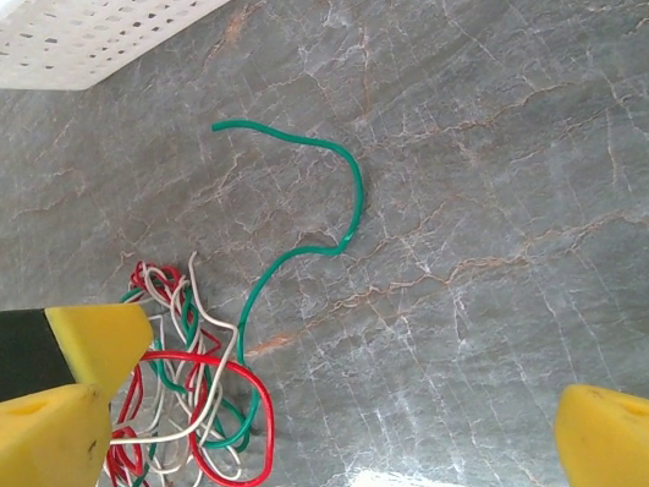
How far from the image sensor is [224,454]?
0.802ft

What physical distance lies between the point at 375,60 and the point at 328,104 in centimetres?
2.9

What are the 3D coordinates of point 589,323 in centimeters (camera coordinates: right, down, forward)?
(8.9, 2.7, 15.9)

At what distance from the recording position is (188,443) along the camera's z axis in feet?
0.799

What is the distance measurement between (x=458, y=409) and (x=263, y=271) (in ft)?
0.358

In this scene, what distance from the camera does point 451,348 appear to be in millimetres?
184

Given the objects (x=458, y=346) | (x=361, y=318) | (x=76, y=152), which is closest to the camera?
(x=458, y=346)

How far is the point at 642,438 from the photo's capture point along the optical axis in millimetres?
70

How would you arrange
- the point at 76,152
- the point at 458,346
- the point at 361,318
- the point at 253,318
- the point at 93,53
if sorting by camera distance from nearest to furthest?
the point at 458,346 < the point at 361,318 < the point at 253,318 < the point at 93,53 < the point at 76,152

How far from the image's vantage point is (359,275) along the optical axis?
20.7 cm

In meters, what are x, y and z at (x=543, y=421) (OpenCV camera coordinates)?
(0.076, 0.062, 0.166)

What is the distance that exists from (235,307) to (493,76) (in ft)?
0.526

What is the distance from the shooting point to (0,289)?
381 mm

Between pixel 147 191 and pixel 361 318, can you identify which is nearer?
pixel 361 318

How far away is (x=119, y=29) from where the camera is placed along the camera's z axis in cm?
24.5

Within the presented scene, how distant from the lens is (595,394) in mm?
83

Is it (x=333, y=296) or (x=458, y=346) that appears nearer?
(x=458, y=346)

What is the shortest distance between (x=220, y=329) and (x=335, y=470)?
89 millimetres

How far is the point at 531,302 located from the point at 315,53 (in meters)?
0.147

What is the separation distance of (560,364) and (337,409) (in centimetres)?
9.4

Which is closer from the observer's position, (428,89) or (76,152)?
(428,89)

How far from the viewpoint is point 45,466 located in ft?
0.252

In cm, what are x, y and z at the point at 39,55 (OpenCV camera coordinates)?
(-14.9, -9.8, 24.6)
